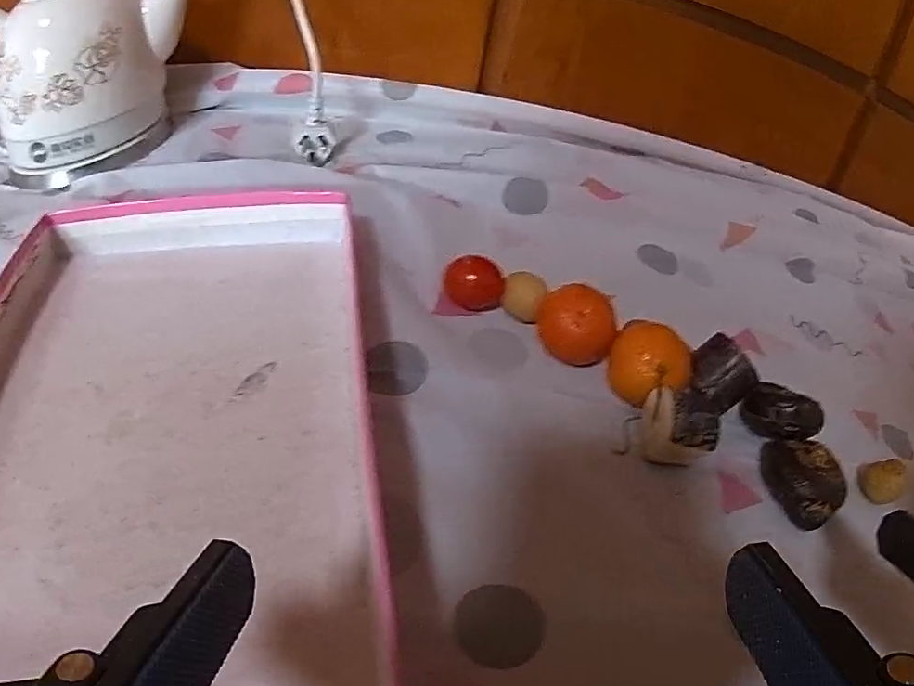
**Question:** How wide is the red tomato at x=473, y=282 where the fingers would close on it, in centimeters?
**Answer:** 3.2 cm

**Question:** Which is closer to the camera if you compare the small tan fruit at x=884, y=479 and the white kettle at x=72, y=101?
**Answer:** the small tan fruit

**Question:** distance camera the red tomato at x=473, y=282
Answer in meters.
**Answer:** 0.284 m

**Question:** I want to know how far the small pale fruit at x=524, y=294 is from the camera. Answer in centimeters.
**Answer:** 28.7 cm

